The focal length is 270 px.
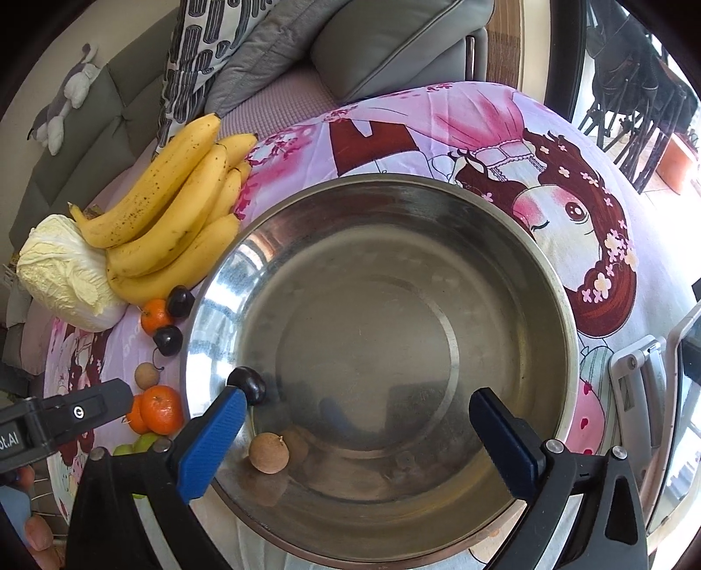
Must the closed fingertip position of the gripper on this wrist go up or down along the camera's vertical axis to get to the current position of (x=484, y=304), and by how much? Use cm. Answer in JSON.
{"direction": "up", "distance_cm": 3.9}

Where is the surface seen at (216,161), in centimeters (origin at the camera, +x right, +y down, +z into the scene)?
(-12.2, -13.0, 18.7)

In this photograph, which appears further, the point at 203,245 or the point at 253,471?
the point at 203,245

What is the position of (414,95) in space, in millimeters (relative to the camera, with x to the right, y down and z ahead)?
(74, -269, 254)

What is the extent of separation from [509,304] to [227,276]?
0.185 meters

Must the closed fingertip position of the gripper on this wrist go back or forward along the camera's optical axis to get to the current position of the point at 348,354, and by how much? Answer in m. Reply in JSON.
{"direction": "forward", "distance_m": 0.032}

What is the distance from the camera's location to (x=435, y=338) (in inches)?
5.95

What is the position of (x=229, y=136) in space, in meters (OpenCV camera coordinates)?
(-0.126, -0.172, 0.207)

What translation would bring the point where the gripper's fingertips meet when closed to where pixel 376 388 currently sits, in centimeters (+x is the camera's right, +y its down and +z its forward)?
(1.1, 0.9, 2.0)

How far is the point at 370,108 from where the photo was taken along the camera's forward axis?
259mm

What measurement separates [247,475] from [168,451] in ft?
0.319

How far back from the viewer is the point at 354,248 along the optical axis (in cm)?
18.5

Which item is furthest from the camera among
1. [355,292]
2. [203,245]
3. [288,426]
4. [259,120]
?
[259,120]

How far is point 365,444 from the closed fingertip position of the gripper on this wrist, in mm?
42

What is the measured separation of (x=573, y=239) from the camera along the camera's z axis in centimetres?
14.0

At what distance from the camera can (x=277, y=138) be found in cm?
28.4

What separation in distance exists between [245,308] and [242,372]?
0.051 metres

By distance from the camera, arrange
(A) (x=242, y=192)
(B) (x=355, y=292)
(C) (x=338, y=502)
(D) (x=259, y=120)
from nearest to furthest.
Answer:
(C) (x=338, y=502) < (B) (x=355, y=292) < (A) (x=242, y=192) < (D) (x=259, y=120)

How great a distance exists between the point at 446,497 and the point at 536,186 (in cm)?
22.6

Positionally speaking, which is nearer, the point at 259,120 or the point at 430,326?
the point at 430,326

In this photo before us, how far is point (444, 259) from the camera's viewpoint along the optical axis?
0.164 metres

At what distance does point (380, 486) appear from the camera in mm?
128

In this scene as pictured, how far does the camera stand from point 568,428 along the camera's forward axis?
0.087m

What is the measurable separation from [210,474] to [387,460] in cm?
9.7

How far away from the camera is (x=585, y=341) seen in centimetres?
11.9

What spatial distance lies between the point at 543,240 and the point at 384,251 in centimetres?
11.3

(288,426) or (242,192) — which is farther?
(242,192)
